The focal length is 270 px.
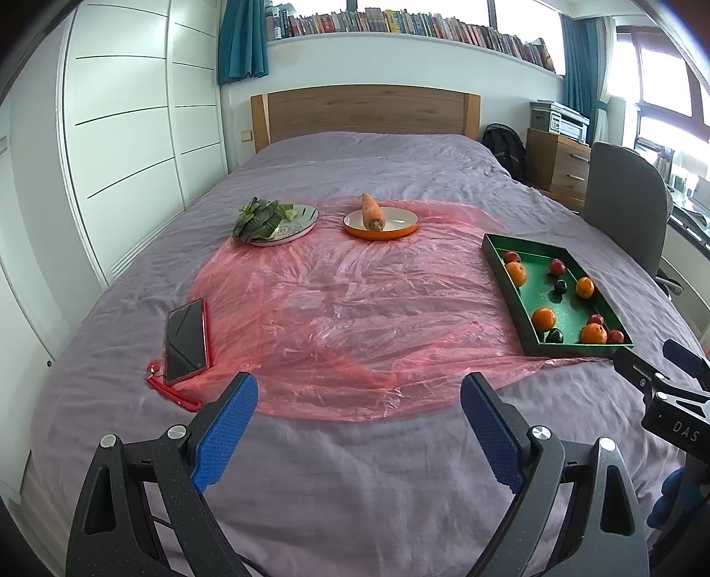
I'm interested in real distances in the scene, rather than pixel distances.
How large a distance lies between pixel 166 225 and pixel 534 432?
4.858ft

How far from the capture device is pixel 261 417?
0.813ft

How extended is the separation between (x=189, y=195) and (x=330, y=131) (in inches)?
38.44

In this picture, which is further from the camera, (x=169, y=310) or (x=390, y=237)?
(x=390, y=237)

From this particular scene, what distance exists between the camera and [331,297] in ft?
1.29

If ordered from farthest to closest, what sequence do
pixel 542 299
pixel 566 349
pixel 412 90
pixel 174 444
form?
pixel 412 90
pixel 542 299
pixel 566 349
pixel 174 444

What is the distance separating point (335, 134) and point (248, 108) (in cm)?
75.1

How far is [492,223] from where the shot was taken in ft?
1.89

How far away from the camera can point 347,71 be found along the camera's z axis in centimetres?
131.8

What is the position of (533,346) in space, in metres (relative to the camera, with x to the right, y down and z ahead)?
(0.221, 0.058, 0.285)

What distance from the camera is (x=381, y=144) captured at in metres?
1.29

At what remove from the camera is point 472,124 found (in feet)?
4.77

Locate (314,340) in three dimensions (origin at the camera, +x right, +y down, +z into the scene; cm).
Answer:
(-5.1, 4.9, 32.7)

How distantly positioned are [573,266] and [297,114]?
1763mm

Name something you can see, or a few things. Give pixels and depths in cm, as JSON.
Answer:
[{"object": "phone", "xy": [186, 339], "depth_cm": 33.9}, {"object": "pink plastic sheet", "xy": [337, 320], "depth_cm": 35.4}, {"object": "wooden headboard", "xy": [364, 111], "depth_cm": 146.2}, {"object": "purple cover", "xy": [355, 488], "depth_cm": 19.3}]

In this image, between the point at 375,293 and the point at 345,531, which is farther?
the point at 375,293

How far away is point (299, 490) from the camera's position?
0.19 metres

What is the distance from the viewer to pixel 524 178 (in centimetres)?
158.4
